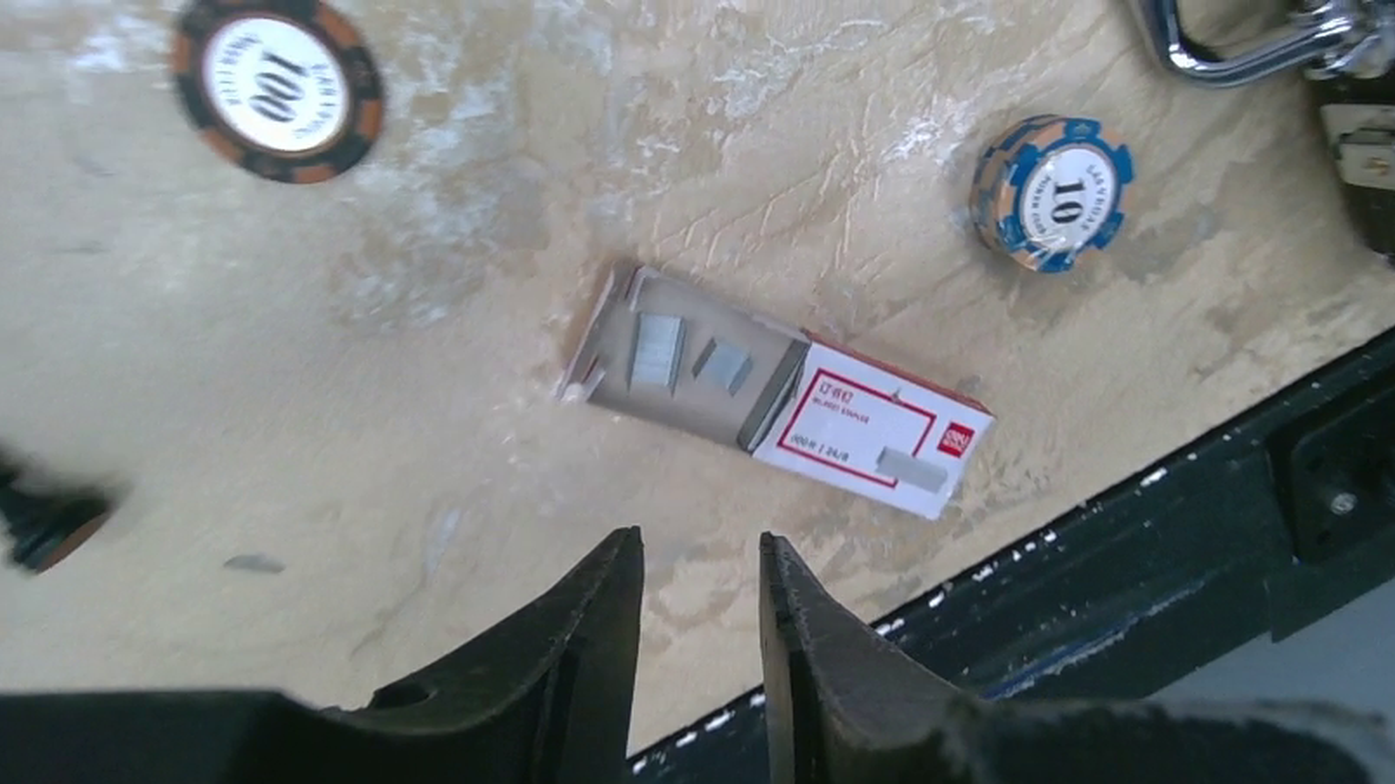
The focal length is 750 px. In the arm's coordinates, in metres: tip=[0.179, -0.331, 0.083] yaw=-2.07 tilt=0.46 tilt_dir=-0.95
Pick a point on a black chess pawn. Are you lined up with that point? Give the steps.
Black chess pawn: at (51, 521)
Spot straight below the gripper: (656, 401)
Offset right in the picture: about -0.148 m
Offset up in the picture: about -0.013 m
Picture right, in the arm's axes = (cos(yaw), sin(yaw)) = (cos(-2.07), sin(-2.07)) = (-0.479, -0.878)
Picture up, in the arm's axes = (-sin(yaw), cos(yaw)) = (0.878, -0.479)
Move = offset right * picture right + offset up * picture up = -0.148 * (-0.479, -0.878) + (-0.013) * (0.878, -0.479) = (0.059, 0.136) m
Goal = tip + move = (0.179, -0.331) + (0.059, 0.136) = (0.238, -0.195) m
Distance to move = sqrt(0.059^2 + 0.136^2) = 0.148 m
Lined up (within 0.02 m)? 0.148 >= 0.02, so no
